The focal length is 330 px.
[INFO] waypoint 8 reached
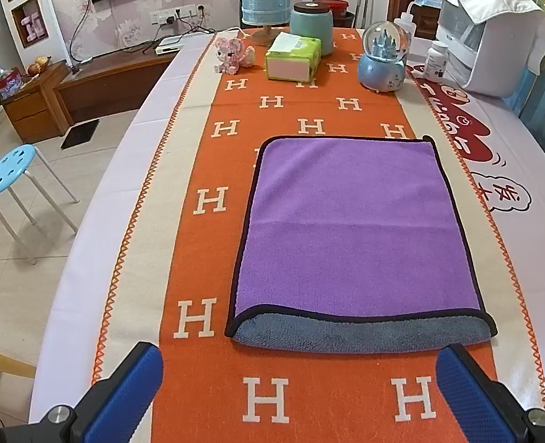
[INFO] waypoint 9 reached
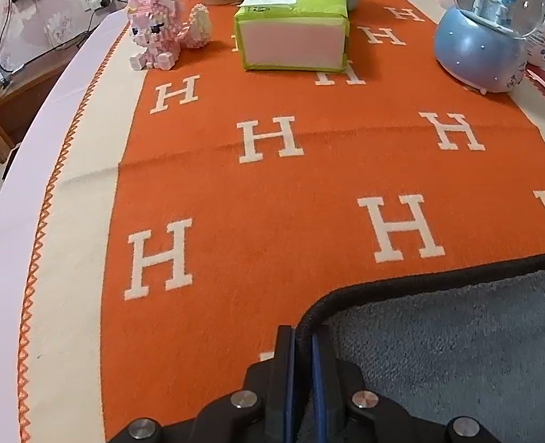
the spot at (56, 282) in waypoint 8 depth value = 113.3 centimeters
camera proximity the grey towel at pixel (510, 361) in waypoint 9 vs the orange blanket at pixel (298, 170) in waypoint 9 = the grey towel
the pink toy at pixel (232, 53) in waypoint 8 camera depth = 60.4 centimeters
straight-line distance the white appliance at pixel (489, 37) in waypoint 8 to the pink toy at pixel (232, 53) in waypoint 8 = 51.7 centimeters
